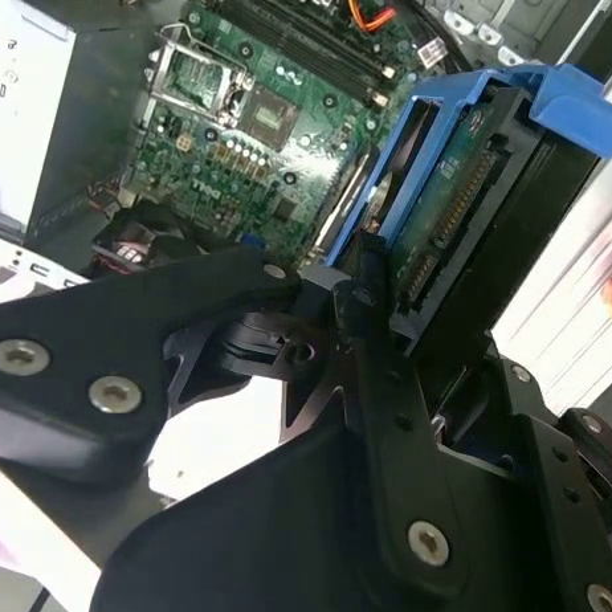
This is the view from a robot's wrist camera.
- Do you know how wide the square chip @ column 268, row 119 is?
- 40 millimetres
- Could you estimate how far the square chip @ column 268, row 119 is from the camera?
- 437 millimetres
